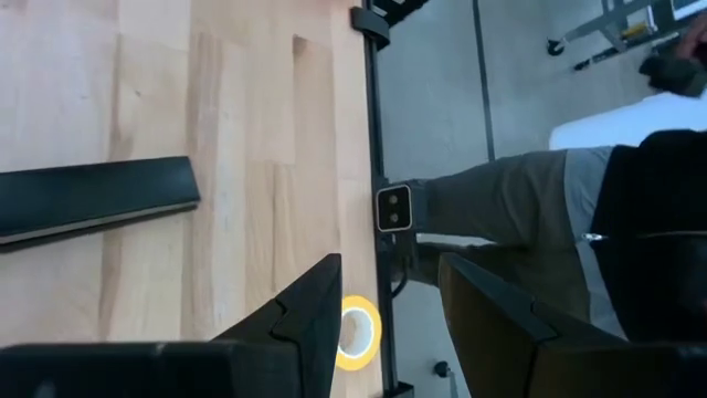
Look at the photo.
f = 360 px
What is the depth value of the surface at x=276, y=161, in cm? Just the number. 31.6
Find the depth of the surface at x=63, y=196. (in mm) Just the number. 179
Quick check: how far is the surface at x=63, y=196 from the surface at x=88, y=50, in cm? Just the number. 12.0
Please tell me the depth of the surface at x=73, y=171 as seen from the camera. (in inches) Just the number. 7.3
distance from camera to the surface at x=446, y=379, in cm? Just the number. 159.0
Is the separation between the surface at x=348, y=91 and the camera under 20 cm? no
